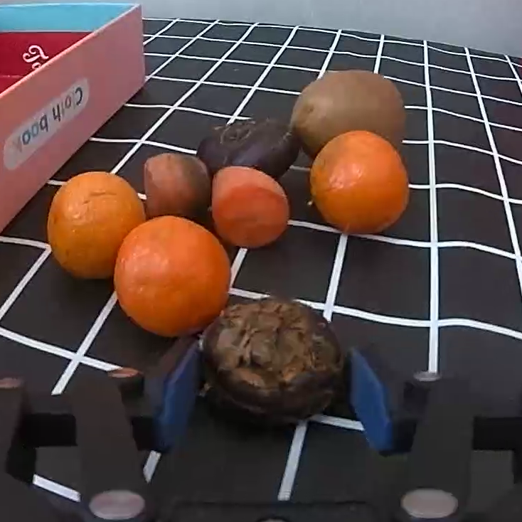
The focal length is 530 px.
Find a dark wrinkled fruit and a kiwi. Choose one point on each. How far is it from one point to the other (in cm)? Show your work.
Dark wrinkled fruit: pixel (273, 358), depth ≈ 14.4 cm
Kiwi: pixel (344, 102), depth ≈ 23.2 cm
Difference in the image plane ≈ 9.8 cm
Depth difference = 23.2 − 14.4 = 8.8 cm
Distance = √(difference in the image plane² + depth difference²) = √(9.8² + 8.8²) = 13.2 cm
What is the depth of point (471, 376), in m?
0.165
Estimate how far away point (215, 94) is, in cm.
34.0
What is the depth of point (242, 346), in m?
0.145
